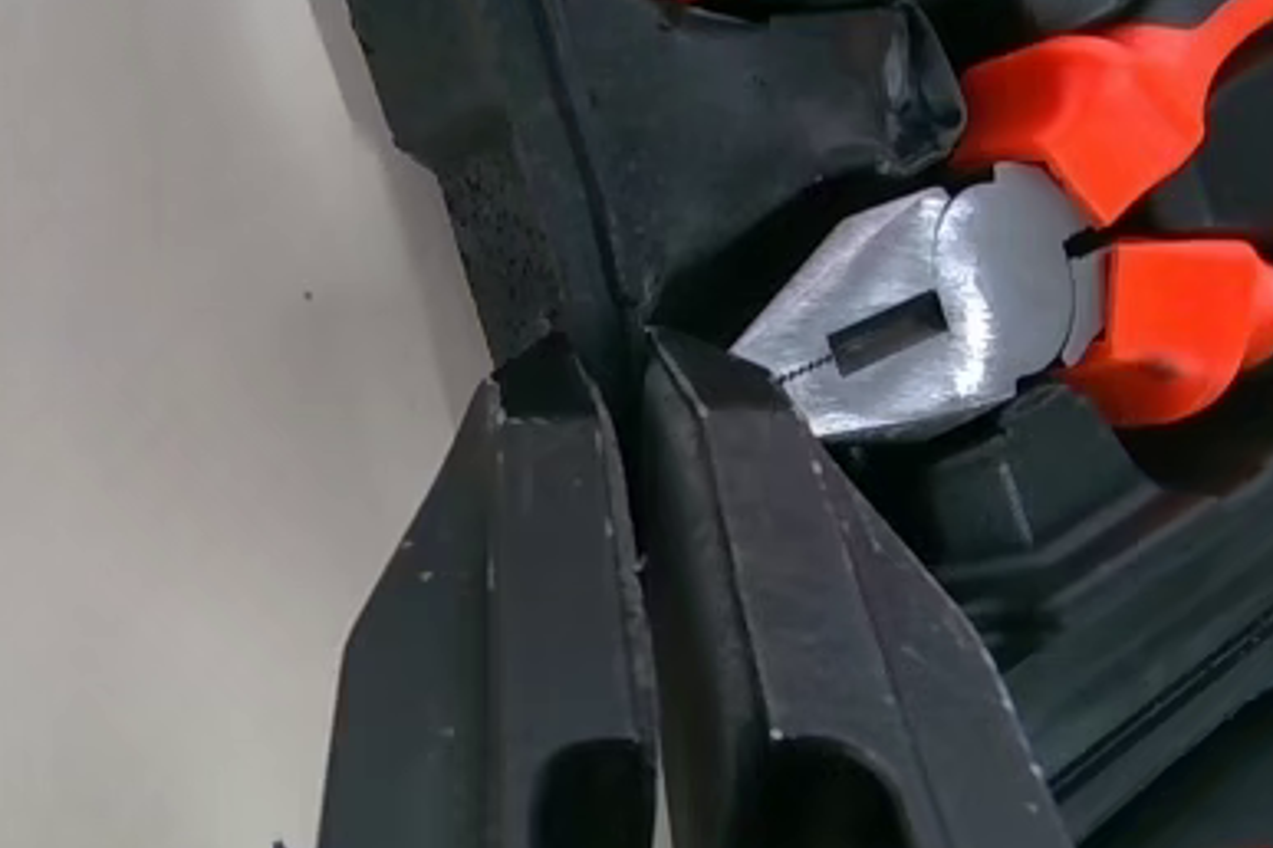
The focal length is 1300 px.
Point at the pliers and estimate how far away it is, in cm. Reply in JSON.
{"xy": [942, 297], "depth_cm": 12.0}
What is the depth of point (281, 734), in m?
0.109
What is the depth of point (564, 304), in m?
0.101
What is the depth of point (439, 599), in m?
0.069
